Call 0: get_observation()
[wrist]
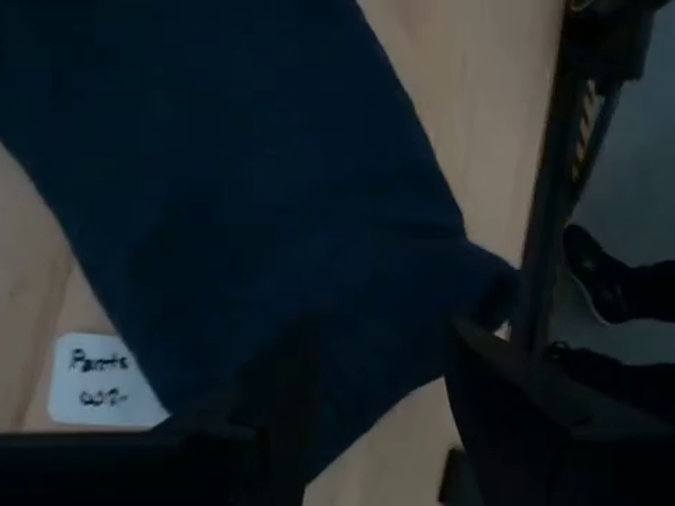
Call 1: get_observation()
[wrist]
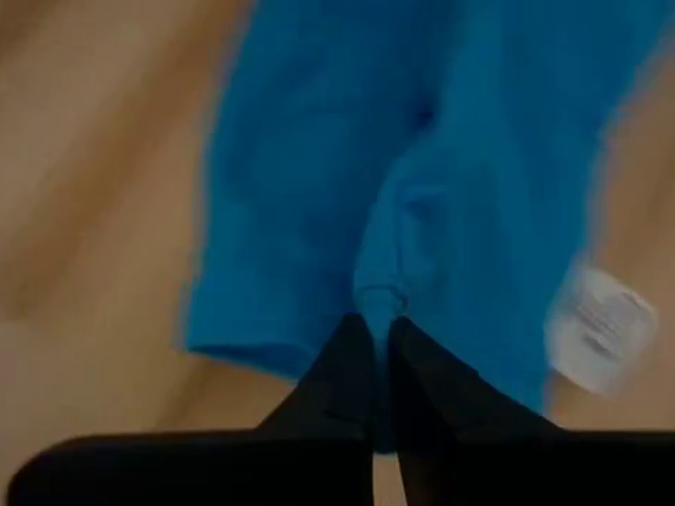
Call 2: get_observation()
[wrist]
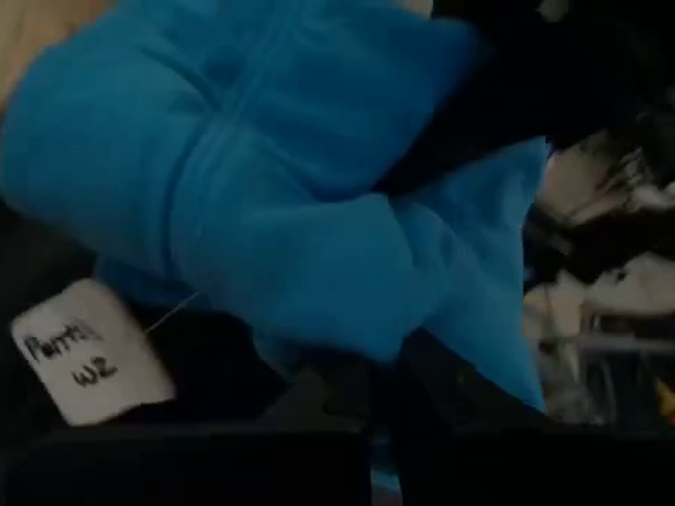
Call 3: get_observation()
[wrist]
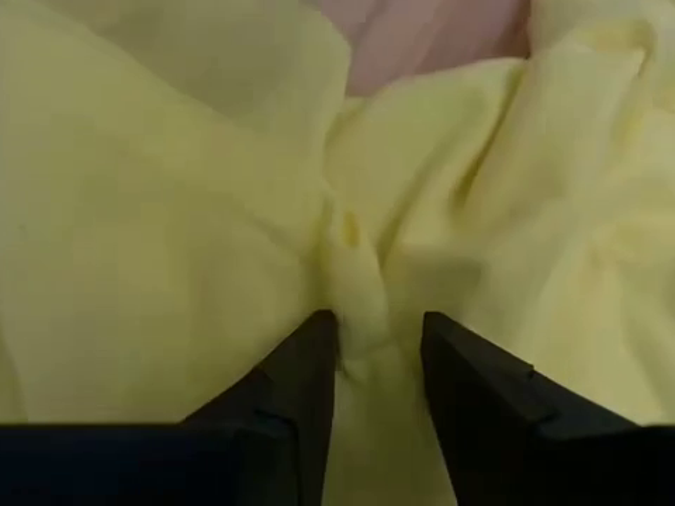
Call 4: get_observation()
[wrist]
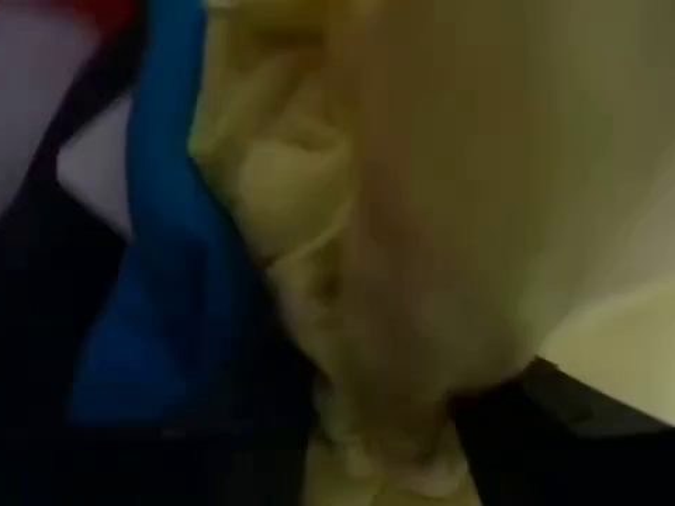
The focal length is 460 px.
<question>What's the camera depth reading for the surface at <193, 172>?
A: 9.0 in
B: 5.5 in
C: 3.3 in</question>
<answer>C</answer>
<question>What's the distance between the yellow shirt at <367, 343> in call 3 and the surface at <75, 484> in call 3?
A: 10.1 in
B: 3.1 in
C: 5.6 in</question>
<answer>B</answer>
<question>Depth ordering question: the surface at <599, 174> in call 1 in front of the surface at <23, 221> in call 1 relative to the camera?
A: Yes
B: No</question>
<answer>B</answer>
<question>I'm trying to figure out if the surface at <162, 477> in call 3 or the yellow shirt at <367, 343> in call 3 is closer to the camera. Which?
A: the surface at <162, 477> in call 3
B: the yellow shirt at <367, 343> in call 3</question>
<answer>A</answer>
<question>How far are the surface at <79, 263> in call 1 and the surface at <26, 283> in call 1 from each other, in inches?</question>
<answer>0.8 in</answer>
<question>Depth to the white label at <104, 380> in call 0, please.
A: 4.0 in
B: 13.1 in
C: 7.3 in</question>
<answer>C</answer>
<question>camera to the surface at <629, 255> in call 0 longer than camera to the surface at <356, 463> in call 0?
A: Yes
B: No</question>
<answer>A</answer>
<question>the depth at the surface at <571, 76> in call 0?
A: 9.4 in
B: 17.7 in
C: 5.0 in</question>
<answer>A</answer>
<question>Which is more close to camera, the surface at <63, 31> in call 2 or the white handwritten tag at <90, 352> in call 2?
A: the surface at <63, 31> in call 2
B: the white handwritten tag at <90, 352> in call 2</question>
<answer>B</answer>
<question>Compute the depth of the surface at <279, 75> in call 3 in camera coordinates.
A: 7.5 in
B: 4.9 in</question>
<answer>B</answer>
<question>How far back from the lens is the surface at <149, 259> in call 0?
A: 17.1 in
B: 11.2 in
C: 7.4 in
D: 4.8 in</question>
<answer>C</answer>
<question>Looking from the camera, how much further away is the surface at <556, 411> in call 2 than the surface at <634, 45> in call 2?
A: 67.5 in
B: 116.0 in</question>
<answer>A</answer>
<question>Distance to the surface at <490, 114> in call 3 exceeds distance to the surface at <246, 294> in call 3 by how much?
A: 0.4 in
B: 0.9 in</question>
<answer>B</answer>
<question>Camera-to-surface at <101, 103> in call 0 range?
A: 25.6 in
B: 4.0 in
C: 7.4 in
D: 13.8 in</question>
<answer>C</answer>
